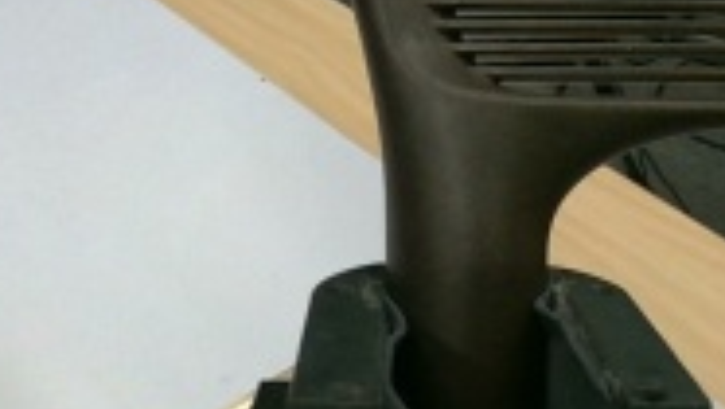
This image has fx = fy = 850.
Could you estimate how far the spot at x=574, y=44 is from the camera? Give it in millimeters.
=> 78 mm
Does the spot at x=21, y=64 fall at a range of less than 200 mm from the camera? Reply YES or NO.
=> NO
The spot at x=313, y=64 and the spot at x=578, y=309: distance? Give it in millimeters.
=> 351 mm
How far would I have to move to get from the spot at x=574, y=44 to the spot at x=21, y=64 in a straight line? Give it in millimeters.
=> 336 mm
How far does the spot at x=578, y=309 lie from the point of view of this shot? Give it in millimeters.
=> 81 mm
